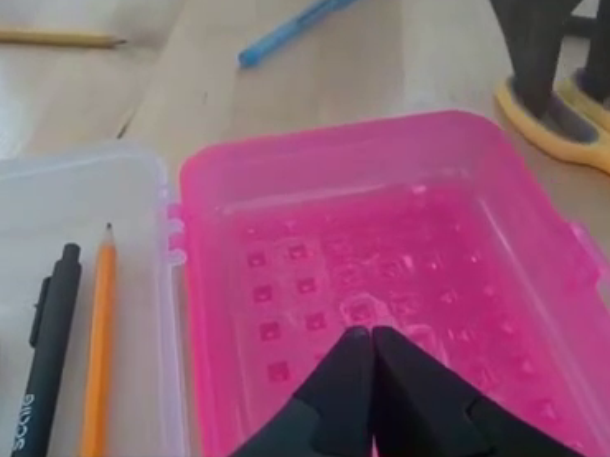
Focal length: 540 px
How far forward is the orange pencil seen at [98, 390], measured from the fingertips along where the gripper points? [metres] Just the number.
0.056
Can you tell me the distance from the gripper's fingers to the black pen seen at [53, 317]? [metres] Just the number.
0.136
Is the orange pencil seen at [98, 390] rightward of where the gripper currently is? Write 1 for yes and 0 for no.
0
